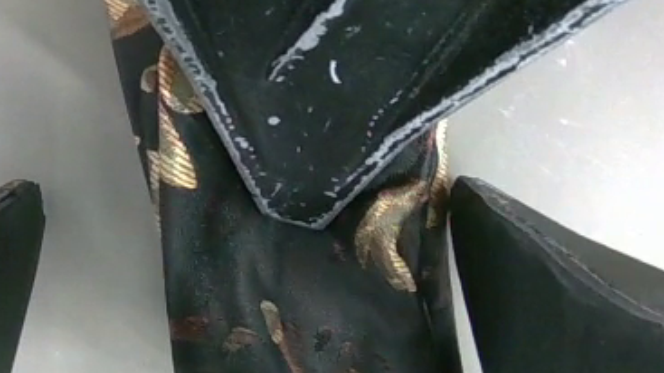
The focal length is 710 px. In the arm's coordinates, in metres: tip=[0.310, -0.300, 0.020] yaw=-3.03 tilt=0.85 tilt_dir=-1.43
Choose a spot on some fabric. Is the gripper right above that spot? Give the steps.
Fabric: at (308, 332)
Going straight down, the gripper lands at: (243, 197)
Gap right in the picture ≈ 0.013 m
Gap up in the picture ≈ -0.025 m
Picture right, in the arm's axes = (cos(yaw), sin(yaw)) = (cos(-3.03), sin(-3.03)) = (-0.994, -0.111)
Picture up, in the arm's axes = (-sin(yaw), cos(yaw)) = (0.111, -0.994)
Move = gap right · picture right + gap up · picture up = 0.013 · (-0.994, -0.111) + (-0.025) · (0.111, -0.994) = (-0.016, 0.023) m
Target = tip + move = (0.310, -0.300) + (-0.016, 0.023) = (0.294, -0.277) m
Length of the move = √((-0.016)² + 0.023²) = 0.028 m
Lined up (within 0.02 m)? 0.028 ≥ 0.02, so no
